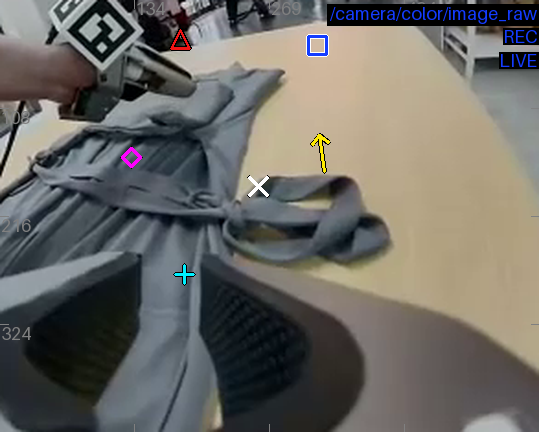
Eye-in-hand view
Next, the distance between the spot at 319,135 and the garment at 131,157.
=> About 10.6 in.
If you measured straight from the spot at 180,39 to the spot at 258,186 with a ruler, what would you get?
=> About 150.5 in.
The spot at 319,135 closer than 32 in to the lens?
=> Yes.
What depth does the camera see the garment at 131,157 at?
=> About 14.7 in.
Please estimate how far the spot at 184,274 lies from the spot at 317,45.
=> About 23.7 in.
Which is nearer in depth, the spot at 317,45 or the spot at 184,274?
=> The spot at 184,274.
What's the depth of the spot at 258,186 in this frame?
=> About 10.9 in.
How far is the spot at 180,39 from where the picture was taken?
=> About 122.1 in.
